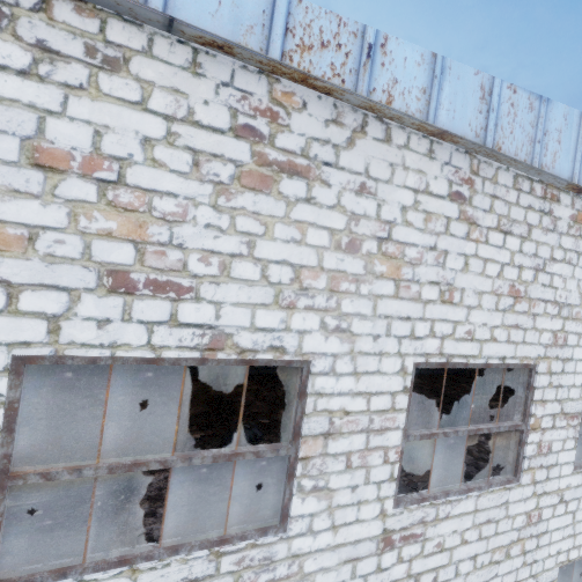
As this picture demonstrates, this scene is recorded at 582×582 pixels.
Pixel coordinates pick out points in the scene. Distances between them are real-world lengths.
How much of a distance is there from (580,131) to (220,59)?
19.1ft

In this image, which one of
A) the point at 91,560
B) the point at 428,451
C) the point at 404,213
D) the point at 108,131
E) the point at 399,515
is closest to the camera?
the point at 108,131

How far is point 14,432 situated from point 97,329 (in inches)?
42.3

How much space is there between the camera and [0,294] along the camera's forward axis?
3.24m

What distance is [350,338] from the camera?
468 centimetres

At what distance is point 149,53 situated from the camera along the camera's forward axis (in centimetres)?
342

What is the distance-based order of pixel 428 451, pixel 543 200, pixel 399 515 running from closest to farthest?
pixel 399 515 < pixel 543 200 < pixel 428 451

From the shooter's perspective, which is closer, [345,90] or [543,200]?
[345,90]

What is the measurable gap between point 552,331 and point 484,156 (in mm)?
3459

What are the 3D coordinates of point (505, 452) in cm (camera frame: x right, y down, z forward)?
(597, 447, 1021)

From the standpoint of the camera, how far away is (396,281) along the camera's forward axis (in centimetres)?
488

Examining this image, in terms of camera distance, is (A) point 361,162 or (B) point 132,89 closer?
(B) point 132,89

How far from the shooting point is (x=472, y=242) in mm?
5365

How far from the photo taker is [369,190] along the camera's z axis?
14.9 ft

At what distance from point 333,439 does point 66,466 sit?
9.36ft

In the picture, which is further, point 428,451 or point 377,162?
point 428,451

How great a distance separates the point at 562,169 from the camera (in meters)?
5.58

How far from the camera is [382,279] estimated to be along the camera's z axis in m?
4.78

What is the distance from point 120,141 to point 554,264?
6.87 m

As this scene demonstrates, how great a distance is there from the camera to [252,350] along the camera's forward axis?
4.19 m

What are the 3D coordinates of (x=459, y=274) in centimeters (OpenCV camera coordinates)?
(251, -25, 533)

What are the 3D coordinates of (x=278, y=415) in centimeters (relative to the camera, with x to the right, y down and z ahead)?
(-32, 353, 1085)

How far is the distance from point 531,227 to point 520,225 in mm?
303
